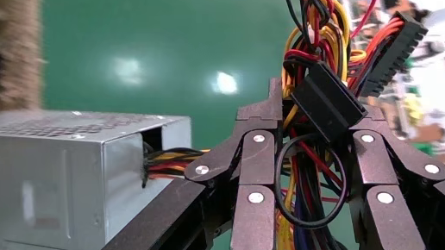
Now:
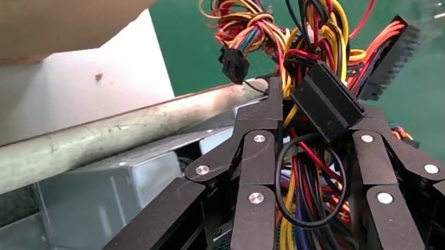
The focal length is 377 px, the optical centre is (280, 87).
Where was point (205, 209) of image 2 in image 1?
on the gripper
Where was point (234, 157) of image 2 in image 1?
on the gripper
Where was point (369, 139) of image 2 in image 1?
on the gripper
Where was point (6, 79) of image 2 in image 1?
out of view
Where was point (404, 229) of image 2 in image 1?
on the gripper
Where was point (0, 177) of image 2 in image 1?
out of view
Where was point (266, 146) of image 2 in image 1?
on the gripper
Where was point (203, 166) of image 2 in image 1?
on the gripper
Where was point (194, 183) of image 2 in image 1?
on the gripper
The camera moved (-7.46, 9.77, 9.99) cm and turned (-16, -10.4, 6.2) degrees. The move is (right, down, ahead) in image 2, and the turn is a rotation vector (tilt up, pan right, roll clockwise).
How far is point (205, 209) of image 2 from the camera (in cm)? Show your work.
In image 1: it moves with the camera, so can't triangulate
Depth by eye ≈ 9.3 cm
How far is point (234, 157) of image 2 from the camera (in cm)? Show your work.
In image 1: it moves with the camera, so can't triangulate
Depth by eye ≈ 10.5 cm
